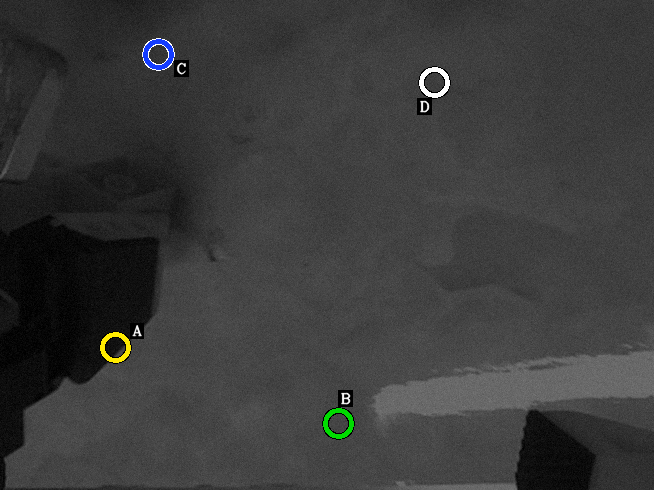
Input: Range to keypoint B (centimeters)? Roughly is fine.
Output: roughly 26 centimetres
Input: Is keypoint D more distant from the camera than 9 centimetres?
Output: yes
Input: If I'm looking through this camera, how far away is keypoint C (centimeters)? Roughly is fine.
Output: roughly 26 centimetres
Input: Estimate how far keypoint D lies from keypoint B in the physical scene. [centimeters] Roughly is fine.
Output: roughly 13 centimetres
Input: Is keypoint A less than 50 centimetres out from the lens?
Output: yes
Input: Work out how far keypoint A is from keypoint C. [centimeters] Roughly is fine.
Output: roughly 12 centimetres
